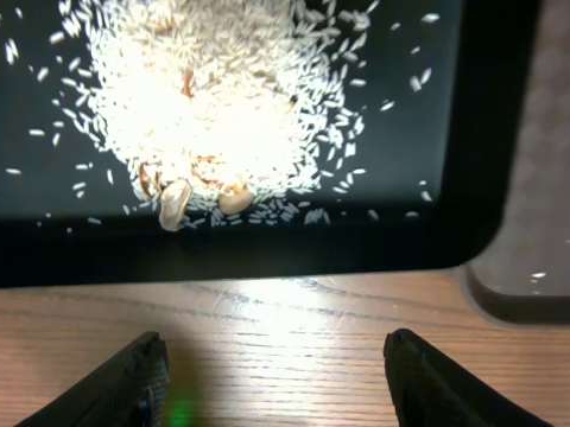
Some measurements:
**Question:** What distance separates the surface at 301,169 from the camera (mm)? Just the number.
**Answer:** 193

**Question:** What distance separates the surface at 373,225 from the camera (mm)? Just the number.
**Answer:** 205

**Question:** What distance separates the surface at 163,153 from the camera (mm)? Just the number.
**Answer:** 181

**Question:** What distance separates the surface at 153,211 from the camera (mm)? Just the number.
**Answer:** 193

